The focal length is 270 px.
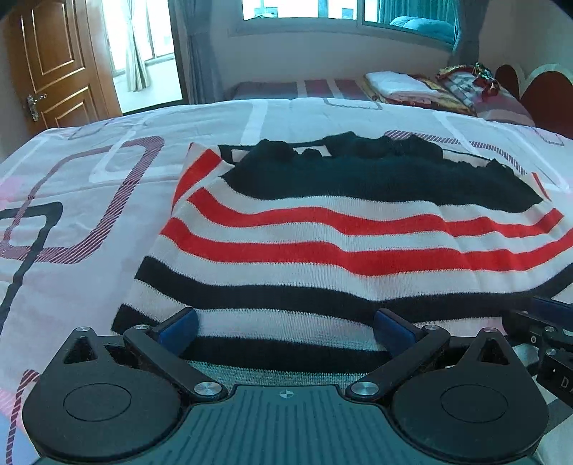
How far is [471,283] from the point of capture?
0.143 m

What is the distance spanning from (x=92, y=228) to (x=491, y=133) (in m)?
0.649

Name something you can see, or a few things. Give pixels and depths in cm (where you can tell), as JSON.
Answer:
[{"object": "window", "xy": [343, 11]}, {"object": "bed sheet", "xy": [89, 200], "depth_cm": 25.0}, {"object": "wooden door", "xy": [53, 60]}, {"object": "striped knit sweater", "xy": [340, 246], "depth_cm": 16.5}]

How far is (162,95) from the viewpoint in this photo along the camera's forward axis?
273.8 centimetres

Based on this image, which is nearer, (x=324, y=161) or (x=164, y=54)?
(x=324, y=161)

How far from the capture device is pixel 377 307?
0.136m

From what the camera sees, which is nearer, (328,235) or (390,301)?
(390,301)

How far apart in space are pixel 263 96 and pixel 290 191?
4.568ft

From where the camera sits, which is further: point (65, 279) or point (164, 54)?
point (164, 54)

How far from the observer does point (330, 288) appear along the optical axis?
14.1 cm

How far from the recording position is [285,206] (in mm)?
195

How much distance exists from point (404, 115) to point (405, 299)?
377 millimetres

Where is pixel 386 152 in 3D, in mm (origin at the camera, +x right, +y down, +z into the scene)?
(111, -107, 279)

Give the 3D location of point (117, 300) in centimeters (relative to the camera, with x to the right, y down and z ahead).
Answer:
(-12.4, 3.9, 16.1)

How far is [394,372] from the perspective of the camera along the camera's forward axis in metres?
0.066

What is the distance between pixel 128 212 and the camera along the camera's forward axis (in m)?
0.228

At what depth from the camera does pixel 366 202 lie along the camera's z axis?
0.635 ft

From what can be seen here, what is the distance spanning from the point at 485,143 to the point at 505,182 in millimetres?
160
